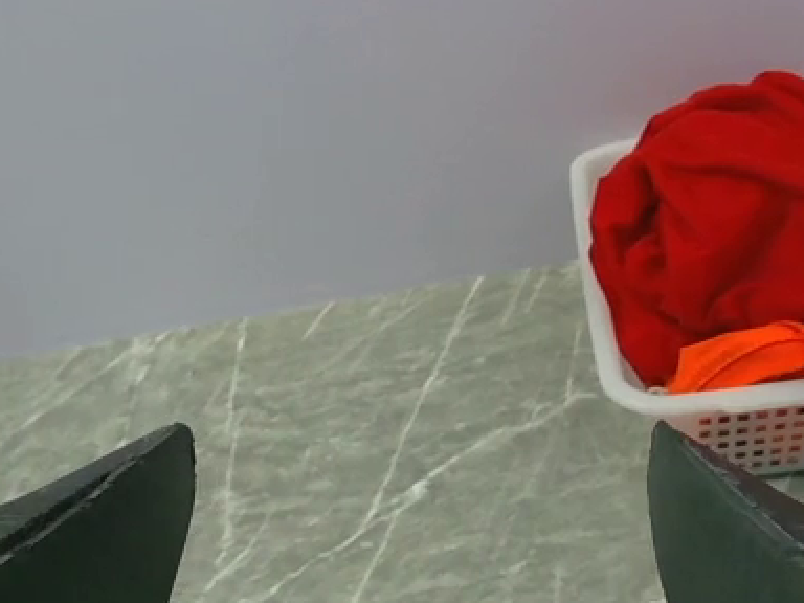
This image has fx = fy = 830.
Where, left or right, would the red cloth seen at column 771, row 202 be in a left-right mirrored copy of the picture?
left
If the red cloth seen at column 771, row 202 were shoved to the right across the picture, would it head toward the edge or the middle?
the edge
